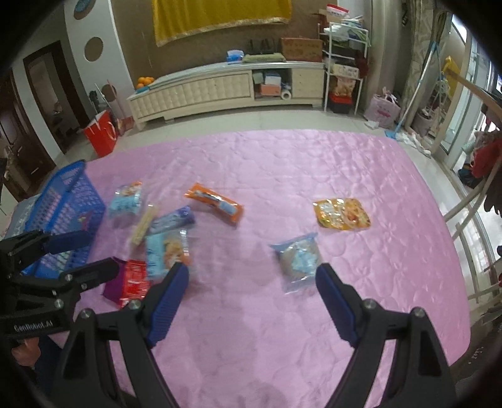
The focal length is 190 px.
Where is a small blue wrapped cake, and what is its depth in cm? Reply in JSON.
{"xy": [298, 258], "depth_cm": 23.7}
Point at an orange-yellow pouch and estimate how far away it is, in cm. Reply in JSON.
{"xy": [341, 213], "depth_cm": 28.4}
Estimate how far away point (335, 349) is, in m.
0.17
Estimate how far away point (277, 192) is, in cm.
33.1
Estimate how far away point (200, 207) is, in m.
0.33
